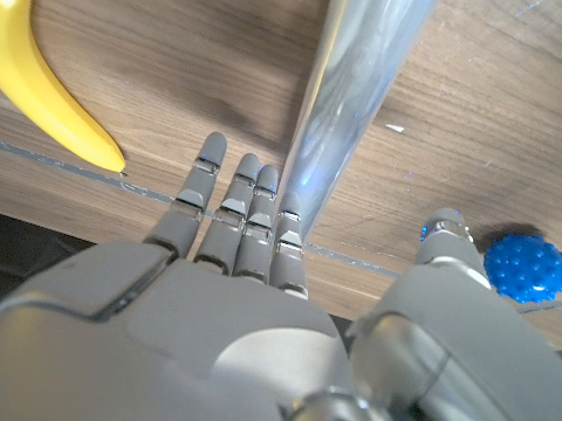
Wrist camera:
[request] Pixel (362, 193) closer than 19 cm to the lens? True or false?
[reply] false
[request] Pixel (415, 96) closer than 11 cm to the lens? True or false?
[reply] false
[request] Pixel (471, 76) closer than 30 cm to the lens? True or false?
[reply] true
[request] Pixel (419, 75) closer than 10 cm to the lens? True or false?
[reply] false
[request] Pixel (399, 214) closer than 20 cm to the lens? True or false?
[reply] false
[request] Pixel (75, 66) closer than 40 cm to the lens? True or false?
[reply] true
